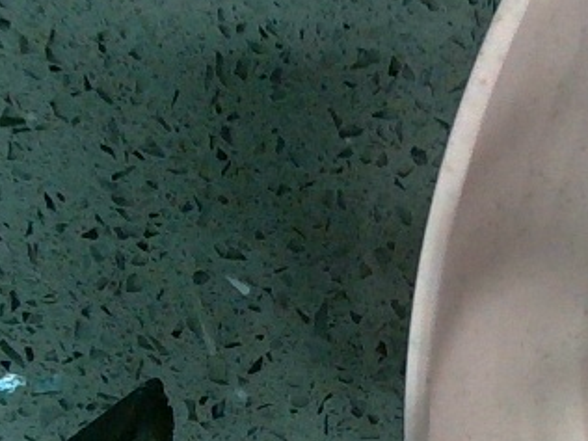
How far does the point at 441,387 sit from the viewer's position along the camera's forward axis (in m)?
0.085

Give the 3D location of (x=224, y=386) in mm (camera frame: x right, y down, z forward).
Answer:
(-10, 24, 111)

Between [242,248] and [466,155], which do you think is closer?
[466,155]

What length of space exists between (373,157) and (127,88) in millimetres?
35

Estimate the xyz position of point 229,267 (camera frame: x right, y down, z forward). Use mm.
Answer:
(-9, 7, 109)

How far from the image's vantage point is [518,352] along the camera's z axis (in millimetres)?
102

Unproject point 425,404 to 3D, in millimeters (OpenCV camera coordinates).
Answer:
(14, 20, 80)

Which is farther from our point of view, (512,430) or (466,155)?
(512,430)

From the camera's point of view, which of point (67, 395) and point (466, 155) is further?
point (67, 395)

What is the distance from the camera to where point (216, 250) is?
0.357 ft

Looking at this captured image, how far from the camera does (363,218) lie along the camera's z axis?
0.354ft

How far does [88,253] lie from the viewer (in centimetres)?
10.9

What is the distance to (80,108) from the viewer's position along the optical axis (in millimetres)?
107

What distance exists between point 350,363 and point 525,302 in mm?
27

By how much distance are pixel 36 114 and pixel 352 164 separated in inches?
1.71

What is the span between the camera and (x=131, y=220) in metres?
0.109

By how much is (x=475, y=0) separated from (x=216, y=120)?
0.132 feet

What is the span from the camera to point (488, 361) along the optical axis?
0.098 metres

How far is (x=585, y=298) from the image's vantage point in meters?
0.106

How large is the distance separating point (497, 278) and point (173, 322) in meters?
0.047
